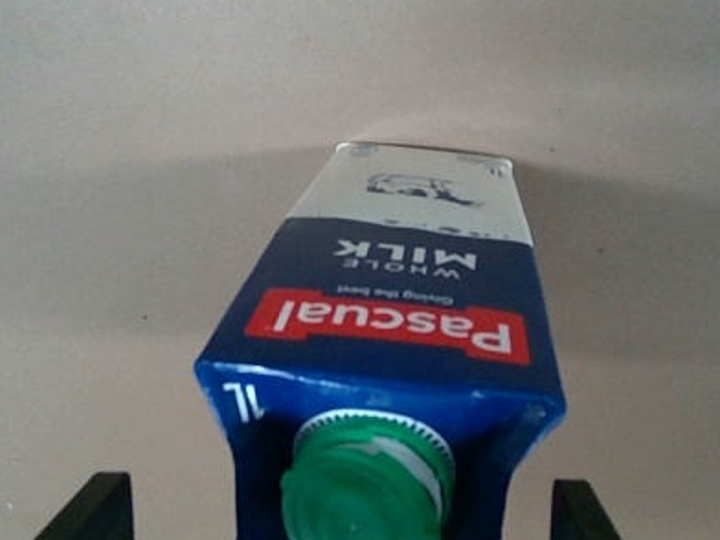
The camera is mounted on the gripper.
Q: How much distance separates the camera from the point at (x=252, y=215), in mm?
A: Approx. 329 mm.
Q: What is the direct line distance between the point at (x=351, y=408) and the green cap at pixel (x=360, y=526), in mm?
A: Approx. 20 mm.
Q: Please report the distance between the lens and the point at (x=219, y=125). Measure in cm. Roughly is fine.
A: Approx. 31 cm.
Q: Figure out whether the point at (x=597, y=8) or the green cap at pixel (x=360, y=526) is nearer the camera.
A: The green cap at pixel (x=360, y=526).
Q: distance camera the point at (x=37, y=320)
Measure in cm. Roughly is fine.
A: Approx. 37 cm.
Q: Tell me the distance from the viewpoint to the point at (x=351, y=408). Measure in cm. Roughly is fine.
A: Approx. 13 cm.
